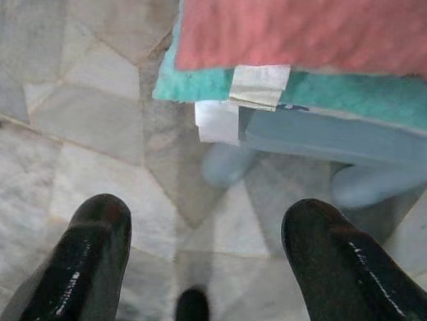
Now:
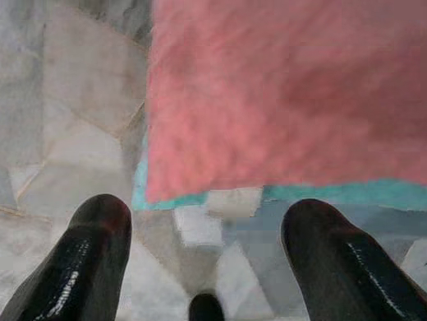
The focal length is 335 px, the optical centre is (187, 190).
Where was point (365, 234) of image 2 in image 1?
on the gripper
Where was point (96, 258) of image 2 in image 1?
on the gripper
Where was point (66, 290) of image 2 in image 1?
on the gripper
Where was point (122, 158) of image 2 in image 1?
[139, 87]
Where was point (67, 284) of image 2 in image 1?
on the gripper
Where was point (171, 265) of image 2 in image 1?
[175, 196]
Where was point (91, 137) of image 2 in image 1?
[110, 62]
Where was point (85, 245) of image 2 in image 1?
on the gripper
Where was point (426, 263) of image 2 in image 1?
[423, 227]
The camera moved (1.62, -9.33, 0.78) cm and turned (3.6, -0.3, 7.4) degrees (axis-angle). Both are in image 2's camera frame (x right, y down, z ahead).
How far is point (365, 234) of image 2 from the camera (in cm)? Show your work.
Same point in image 1: it moves with the camera, so can't triangulate
Depth ≈ 7.5 cm
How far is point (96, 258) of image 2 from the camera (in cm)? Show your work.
Same point in image 1: it moves with the camera, so can't triangulate
Depth ≈ 6.9 cm
